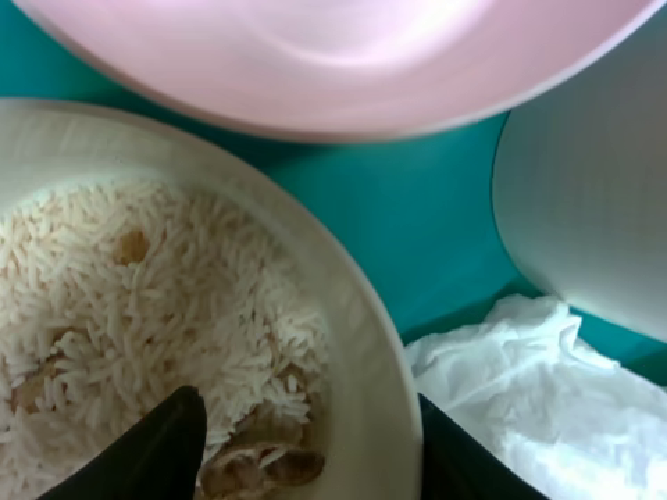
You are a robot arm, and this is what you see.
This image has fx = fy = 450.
For the log: distance between the napkins at pixel (550, 403) and the point at (491, 135)? About 6.5cm
For the log: distance between the point at (49, 377) and the point at (641, 113)? About 12.2cm
For the log: distance between the point at (74, 386) and the point at (496, 89)? About 9.8cm
For the log: distance between the point at (274, 121) and the point at (649, 181)? About 5.8cm
Work out how far the napkins at pixel (550, 403) is from the camera's viewpoint. About 10.7cm
the depth at the point at (496, 89)? About 7.1cm
The point at (641, 113) is how far from the camera? About 7.6cm
Please identify which of the point at (491, 135) and the point at (649, 181) is nearest the camera. The point at (649, 181)
